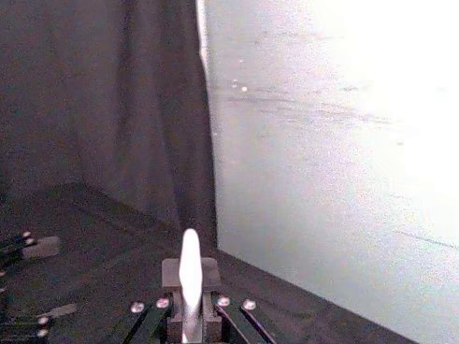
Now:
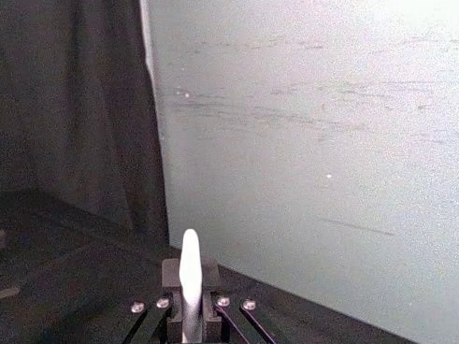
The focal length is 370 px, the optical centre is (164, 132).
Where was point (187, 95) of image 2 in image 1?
[244, 89]
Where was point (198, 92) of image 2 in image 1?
[257, 85]
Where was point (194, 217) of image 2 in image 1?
[248, 220]
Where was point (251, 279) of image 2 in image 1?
[328, 303]
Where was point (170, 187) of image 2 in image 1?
[220, 186]
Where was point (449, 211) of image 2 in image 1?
out of view
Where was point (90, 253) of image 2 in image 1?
[142, 258]
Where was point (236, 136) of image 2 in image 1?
[299, 134]
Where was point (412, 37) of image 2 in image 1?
out of view
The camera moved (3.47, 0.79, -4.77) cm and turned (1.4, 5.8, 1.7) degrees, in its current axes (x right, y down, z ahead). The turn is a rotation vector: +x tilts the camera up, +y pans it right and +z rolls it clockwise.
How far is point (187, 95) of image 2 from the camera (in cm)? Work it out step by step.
In image 1: (244, 89)
Lens distortion: small
Without the rotation = (244, 89) rotated by (-1.4, -5.8, -1.7) degrees = (204, 97)
Shift in x = 204 - 187 = 17 px
Pixels from centre = 204 - 164 = 40 px
Depth = (focal length * move right - pixels from centre * move ahead) / shift = (370 * 3.47 - 40 * (-4.77)) / 17 = (1283.9 - (-190.8)) / 17 = 1474.7 / 17 = 86.7 cm
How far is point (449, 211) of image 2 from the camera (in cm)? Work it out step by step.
In image 1: out of view, so can't triangulate
Depth by eye ≈ 57.6 cm
